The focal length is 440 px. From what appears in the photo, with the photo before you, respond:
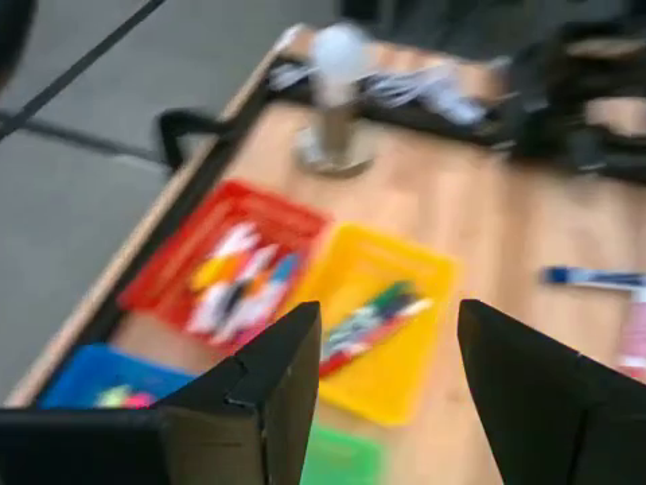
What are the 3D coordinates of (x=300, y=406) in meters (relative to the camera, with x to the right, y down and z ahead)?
(-0.004, 0.030, 0.081)

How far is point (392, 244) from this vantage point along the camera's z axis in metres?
0.390

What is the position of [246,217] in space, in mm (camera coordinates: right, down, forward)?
(-77, -25, 452)

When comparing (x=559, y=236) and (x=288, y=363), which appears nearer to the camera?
(x=288, y=363)

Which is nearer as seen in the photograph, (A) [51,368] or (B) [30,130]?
(A) [51,368]

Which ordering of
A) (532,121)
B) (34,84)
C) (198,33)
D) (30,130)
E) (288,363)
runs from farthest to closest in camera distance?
(198,33)
(34,84)
(30,130)
(532,121)
(288,363)

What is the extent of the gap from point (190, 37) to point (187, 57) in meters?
0.194

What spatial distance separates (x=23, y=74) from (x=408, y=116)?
2200 millimetres

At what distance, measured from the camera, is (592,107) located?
0.484 meters

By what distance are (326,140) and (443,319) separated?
24.5 cm

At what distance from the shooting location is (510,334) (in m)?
0.081

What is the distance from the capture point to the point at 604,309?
409 millimetres

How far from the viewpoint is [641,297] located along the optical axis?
1.322ft

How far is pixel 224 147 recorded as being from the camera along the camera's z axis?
0.525 m

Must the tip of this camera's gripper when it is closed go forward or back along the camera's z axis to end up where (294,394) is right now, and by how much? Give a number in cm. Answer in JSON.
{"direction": "back", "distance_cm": 3.3}

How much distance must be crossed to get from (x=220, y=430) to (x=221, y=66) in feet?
7.628

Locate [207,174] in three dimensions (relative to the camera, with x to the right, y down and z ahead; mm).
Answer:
(-129, -76, 502)

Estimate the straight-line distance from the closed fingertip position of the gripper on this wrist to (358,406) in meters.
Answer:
0.243

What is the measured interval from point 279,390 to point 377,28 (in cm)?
232.0

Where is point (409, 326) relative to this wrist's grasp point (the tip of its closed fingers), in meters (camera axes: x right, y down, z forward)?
(0.062, 0.058, 0.289)

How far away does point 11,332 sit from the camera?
1271 millimetres

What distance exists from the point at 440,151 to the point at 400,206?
0.111 meters

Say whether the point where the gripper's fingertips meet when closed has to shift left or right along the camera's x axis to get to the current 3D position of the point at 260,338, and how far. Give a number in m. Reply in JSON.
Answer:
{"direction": "left", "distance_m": 0.030}

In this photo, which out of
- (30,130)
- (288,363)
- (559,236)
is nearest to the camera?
(288,363)

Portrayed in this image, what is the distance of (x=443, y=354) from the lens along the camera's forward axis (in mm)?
383

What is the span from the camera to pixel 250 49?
224.4 cm

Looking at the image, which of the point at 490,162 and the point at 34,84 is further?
the point at 34,84
